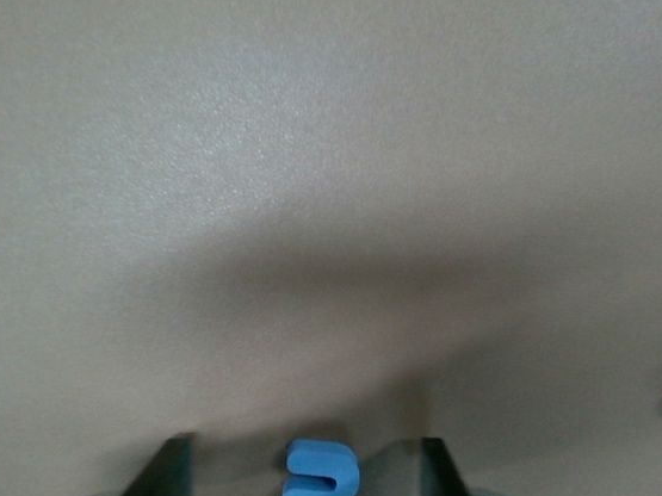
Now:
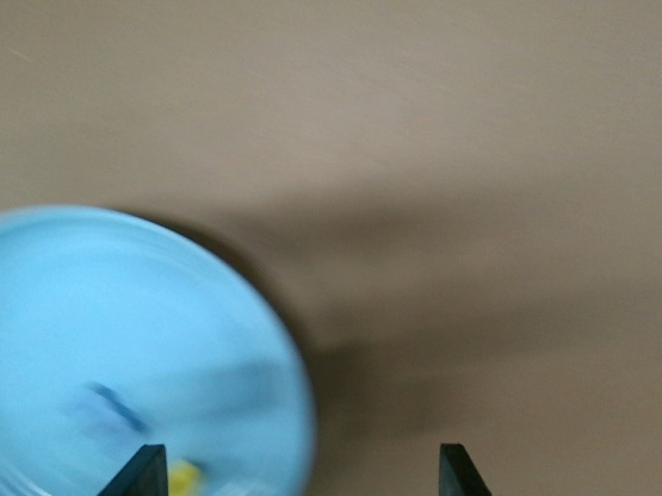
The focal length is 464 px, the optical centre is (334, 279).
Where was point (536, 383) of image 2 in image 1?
out of view
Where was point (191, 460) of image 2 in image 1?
out of view
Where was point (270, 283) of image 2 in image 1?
out of view
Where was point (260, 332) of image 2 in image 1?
out of view
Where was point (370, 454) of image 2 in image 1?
out of view
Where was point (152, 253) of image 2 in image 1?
out of view
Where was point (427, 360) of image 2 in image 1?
out of view
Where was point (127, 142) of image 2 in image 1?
out of view
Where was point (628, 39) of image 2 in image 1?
out of view
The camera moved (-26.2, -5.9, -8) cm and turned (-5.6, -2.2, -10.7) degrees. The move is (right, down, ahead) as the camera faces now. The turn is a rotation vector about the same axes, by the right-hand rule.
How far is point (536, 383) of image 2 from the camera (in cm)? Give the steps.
Match in image 1: out of view, so can't triangulate
Depth ~ 23.0 cm
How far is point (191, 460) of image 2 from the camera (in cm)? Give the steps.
Match in image 1: out of view, so can't triangulate
Depth ~ 23.7 cm
